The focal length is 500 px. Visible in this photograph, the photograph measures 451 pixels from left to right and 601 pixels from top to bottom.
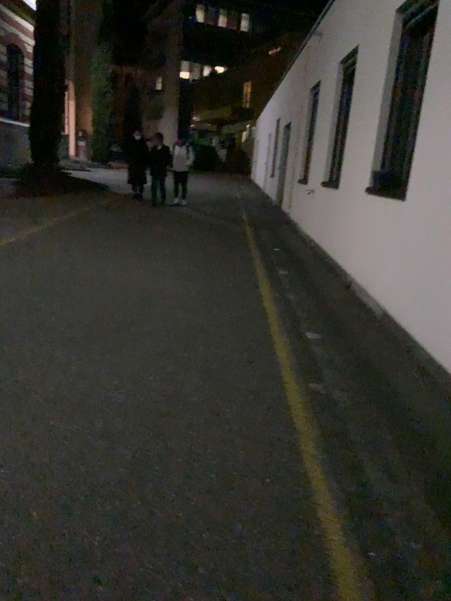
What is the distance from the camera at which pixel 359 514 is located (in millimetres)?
2068

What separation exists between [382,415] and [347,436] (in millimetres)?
314

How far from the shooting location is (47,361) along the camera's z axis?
3166 mm

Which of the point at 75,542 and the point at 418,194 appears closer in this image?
the point at 75,542

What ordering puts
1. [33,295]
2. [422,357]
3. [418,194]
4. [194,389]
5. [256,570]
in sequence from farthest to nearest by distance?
[33,295]
[418,194]
[422,357]
[194,389]
[256,570]

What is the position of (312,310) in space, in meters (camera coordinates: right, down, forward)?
(0.82, 0.15, 4.66)

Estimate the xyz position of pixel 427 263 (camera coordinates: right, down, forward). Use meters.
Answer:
(1.49, -0.23, 3.67)

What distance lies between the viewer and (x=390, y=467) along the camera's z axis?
2350mm

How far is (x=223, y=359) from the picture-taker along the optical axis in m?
3.48

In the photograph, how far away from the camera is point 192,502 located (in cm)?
204

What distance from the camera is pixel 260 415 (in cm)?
278

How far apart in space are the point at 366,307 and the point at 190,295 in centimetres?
169

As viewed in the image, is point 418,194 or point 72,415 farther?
point 418,194

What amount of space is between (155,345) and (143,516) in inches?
69.0

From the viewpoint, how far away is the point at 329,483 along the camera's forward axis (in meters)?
2.25

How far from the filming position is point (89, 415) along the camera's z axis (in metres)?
2.59

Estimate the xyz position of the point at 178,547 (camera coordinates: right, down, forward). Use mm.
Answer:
(-166, 915, 1807)

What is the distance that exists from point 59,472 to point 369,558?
1294 millimetres

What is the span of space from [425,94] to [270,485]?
322 centimetres

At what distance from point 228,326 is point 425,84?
2.45 metres

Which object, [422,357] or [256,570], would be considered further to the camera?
[422,357]

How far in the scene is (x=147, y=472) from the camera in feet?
7.21

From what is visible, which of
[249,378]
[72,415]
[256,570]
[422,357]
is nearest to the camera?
[256,570]
